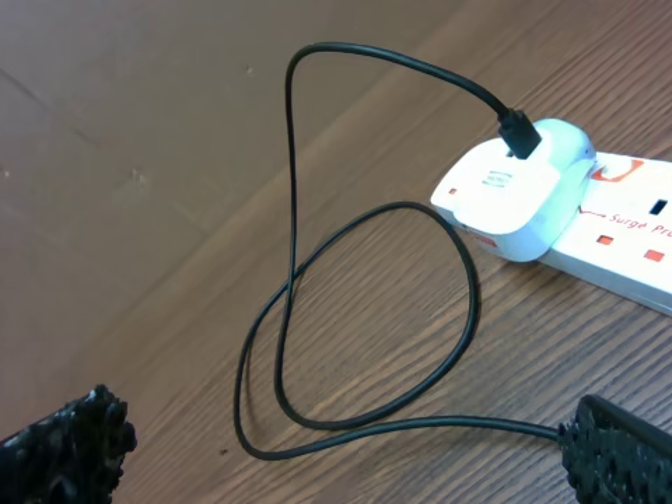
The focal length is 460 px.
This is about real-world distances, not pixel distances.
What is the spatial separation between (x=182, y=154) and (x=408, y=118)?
29.3 cm

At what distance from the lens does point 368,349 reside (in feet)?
0.957

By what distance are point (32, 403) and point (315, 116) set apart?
0.603m

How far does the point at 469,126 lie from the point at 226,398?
297 mm

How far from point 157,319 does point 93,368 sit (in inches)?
5.36

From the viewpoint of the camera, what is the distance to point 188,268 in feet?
1.989

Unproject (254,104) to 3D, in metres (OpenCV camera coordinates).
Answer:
(-0.100, -0.182, 0.563)

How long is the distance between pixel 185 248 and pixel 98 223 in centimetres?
11.2

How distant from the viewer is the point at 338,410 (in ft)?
0.912

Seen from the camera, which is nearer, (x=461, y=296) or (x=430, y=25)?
(x=461, y=296)

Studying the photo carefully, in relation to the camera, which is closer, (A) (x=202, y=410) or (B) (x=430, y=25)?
(A) (x=202, y=410)

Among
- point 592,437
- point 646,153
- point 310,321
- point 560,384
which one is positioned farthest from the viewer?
point 310,321

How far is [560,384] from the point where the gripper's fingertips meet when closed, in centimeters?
14.5

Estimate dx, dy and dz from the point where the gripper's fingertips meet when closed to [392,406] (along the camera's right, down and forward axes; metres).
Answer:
(0.028, 0.051, 0.155)

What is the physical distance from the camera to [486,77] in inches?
15.75

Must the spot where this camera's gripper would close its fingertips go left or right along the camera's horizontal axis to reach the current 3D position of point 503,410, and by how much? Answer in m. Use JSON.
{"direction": "right", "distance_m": 0.075}

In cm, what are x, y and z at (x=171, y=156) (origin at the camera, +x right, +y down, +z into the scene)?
(-20.5, -12.0, 57.5)

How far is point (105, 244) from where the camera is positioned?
2.021ft

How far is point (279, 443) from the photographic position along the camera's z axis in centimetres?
29.6

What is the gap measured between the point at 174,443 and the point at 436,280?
25.7 centimetres

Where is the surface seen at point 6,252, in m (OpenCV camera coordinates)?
(-0.423, 0.001, 0.596)

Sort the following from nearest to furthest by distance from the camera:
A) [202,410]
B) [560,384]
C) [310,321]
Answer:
1. [560,384]
2. [310,321]
3. [202,410]

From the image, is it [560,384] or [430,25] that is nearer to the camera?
[560,384]

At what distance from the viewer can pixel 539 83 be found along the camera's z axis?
1.127 ft

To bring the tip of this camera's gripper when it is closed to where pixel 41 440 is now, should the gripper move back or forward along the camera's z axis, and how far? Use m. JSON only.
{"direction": "back", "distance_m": 0.023}

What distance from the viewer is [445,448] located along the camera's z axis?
0.218m

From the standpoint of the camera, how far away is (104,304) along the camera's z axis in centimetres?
65.9
